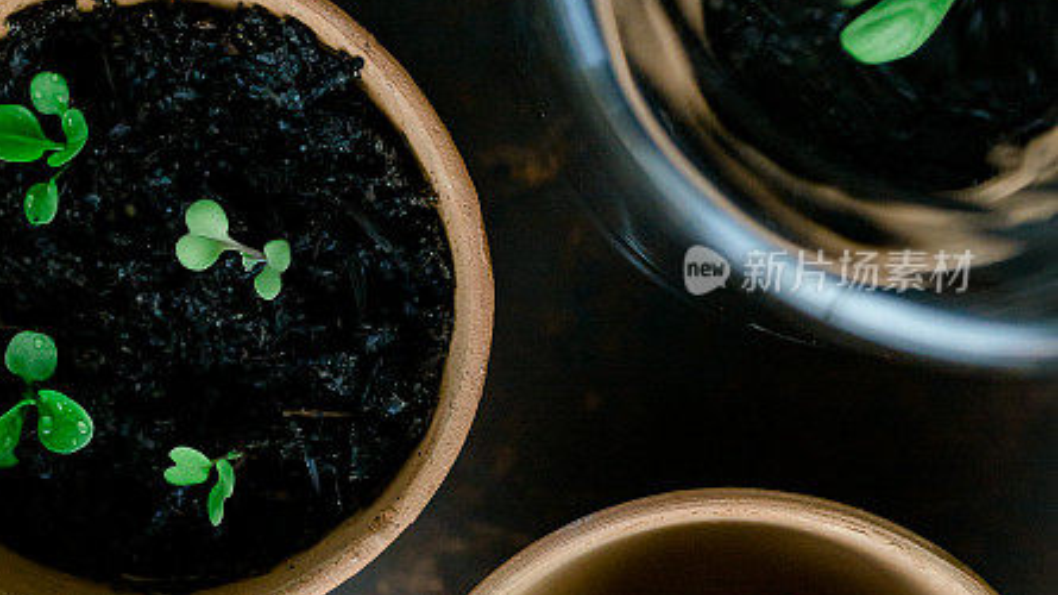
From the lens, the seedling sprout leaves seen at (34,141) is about 38.7 centimeters away.
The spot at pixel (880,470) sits 44.9 centimeters from the camera.
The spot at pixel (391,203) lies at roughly 40.2 centimeters from the camera.
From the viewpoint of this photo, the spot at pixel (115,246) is 40.5 centimeters away.
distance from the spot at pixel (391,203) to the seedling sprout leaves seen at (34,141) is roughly 6.4 centimeters
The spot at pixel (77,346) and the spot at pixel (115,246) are 2.0 centimeters apart.
